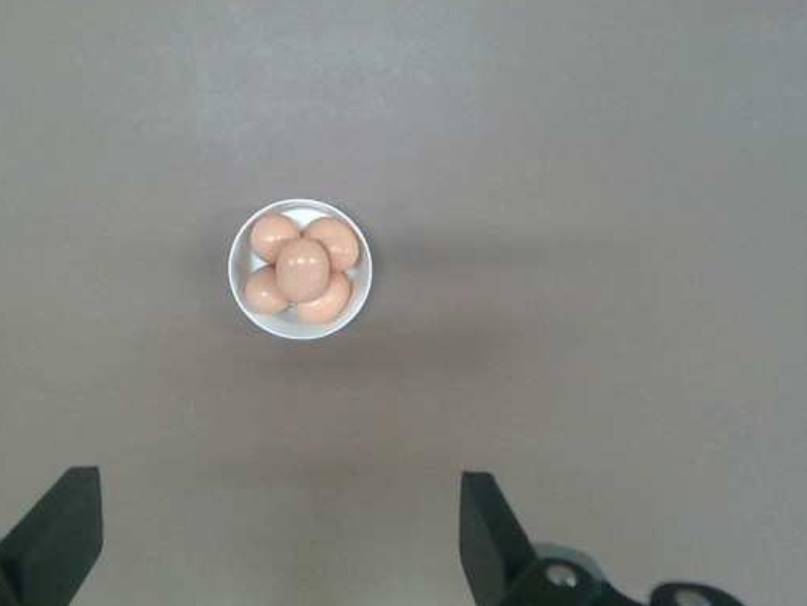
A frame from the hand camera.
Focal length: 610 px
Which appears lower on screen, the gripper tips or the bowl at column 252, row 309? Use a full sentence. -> In the photo, the gripper tips appear lower than the bowl at column 252, row 309.
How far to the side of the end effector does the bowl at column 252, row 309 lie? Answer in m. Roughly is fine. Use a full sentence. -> The horizontal offset in the image from the tool tip to the bowl at column 252, row 309 is 0.05 metres left.
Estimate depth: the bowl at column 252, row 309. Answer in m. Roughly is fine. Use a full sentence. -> The distance between the lens and the bowl at column 252, row 309 is 0.51 metres.
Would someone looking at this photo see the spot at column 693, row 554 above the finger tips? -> No.
